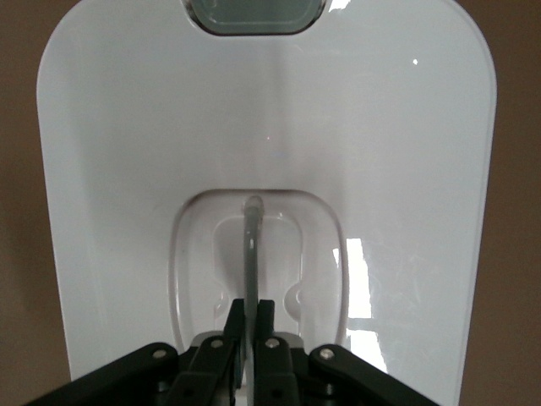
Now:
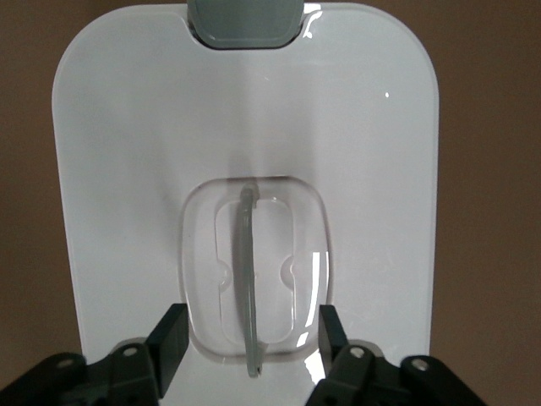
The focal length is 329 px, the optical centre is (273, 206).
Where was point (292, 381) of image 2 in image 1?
hidden
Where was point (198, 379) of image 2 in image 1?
hidden
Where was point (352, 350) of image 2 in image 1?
on the gripper
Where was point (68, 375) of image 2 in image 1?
on the gripper
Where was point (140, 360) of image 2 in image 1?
on the gripper
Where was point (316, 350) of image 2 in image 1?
hidden
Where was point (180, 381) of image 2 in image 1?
hidden
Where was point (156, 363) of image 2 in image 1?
on the gripper
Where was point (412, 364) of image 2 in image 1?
on the gripper
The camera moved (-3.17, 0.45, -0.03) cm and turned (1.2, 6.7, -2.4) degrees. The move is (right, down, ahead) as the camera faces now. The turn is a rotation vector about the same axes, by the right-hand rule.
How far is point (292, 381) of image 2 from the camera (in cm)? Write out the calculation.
Match in image 1: hidden, so can't triangulate
Depth by eye ≈ 23.3 cm
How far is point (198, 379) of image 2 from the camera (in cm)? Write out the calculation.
Match in image 1: hidden, so can't triangulate
Depth by eye ≈ 23.0 cm
